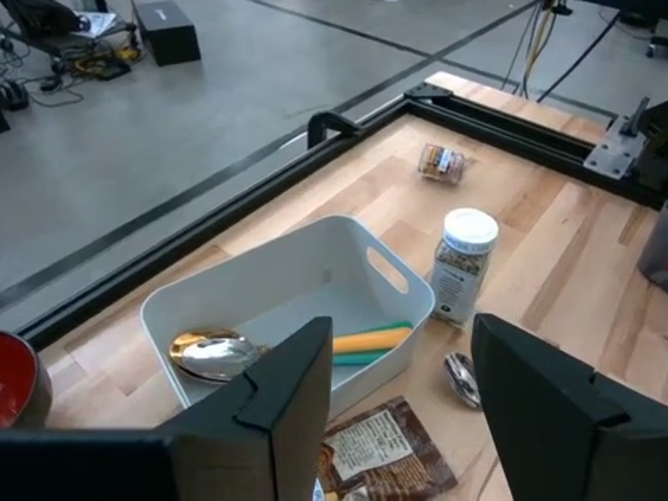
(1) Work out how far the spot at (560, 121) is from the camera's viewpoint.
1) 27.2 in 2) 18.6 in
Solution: 1) 27.2 in
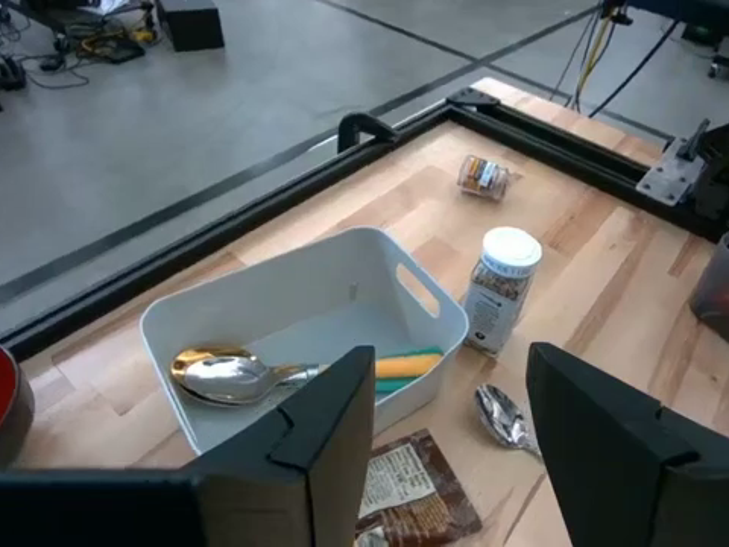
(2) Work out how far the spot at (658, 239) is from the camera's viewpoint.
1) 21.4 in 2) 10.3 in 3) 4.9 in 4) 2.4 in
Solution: 1) 21.4 in
